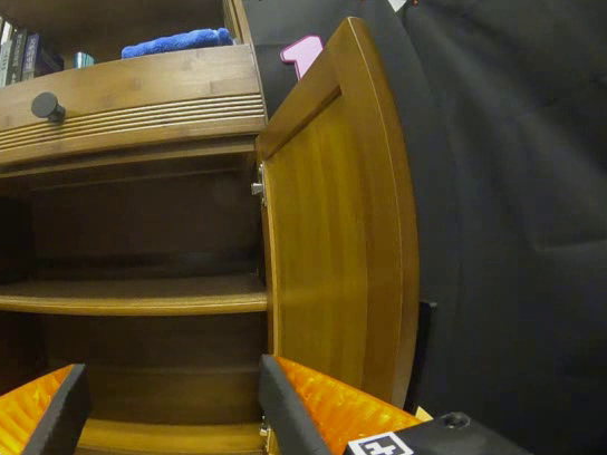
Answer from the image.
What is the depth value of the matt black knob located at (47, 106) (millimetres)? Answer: 387
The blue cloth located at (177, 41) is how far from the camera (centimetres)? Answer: 50
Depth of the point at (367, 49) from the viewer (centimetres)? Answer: 18
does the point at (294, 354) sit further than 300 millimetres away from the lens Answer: Yes.
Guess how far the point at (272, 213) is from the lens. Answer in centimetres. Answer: 47
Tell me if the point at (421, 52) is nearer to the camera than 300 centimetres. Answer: Yes.
